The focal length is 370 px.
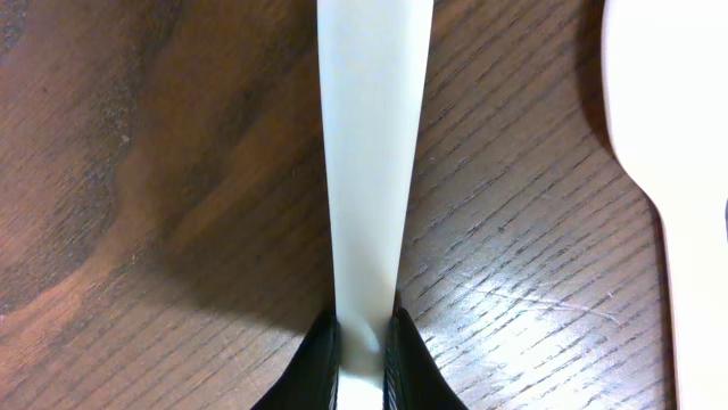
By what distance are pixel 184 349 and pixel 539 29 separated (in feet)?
0.385

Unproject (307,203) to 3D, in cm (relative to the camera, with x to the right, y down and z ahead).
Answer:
(-1.3, 0.0, 8.8)

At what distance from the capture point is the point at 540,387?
0.101 metres

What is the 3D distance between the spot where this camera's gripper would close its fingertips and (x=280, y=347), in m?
0.023

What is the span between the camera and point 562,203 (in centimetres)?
8.6

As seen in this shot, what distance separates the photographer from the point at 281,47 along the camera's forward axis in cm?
7.8

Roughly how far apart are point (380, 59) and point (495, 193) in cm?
4.0

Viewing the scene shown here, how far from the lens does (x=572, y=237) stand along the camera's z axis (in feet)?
0.290

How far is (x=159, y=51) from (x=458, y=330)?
0.098m

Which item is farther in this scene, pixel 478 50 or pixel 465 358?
pixel 465 358

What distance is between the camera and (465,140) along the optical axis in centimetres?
8.3

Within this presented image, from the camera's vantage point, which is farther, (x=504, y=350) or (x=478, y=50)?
(x=504, y=350)

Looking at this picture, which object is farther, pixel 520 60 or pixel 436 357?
pixel 436 357

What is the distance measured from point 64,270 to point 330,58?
0.288ft

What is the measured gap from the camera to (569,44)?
0.251 feet

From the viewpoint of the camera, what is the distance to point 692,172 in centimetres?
8.0

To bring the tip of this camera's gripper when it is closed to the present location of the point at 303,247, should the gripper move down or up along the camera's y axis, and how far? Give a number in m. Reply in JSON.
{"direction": "up", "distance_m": 0.024}

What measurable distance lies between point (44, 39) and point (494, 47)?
97 mm

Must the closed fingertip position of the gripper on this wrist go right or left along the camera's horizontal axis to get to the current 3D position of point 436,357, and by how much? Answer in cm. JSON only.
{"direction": "right", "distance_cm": 2.1}

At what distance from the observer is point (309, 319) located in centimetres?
9.7

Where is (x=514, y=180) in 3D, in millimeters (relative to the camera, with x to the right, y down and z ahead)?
(36, -5, 85)

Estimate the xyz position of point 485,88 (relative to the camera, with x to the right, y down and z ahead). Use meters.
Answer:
(0.027, -0.025, 0.079)

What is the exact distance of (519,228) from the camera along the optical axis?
0.088 m

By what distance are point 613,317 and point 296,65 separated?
100 mm

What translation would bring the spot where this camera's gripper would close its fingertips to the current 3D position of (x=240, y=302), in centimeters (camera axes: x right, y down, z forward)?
(-3.1, -0.9, 0.2)
